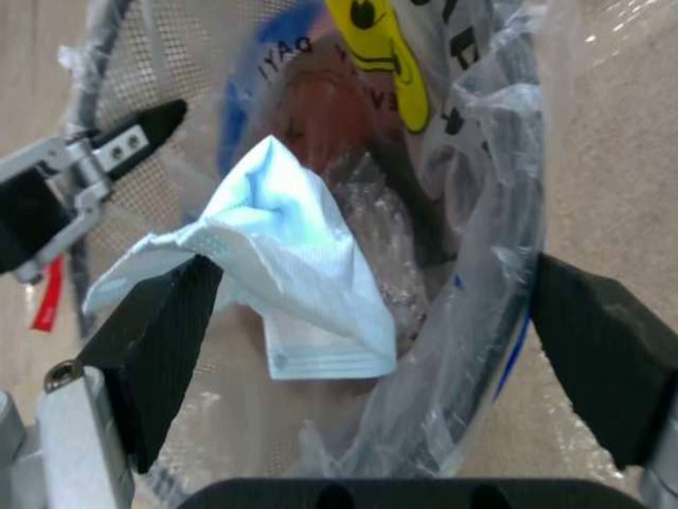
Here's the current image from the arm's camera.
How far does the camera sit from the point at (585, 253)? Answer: 35.9 cm
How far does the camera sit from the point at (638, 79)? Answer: 35.7 cm
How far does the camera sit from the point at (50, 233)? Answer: 17.6 cm
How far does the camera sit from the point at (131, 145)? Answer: 20.7 cm
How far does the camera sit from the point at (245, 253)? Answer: 10.6 cm
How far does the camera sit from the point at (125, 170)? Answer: 20.8 cm
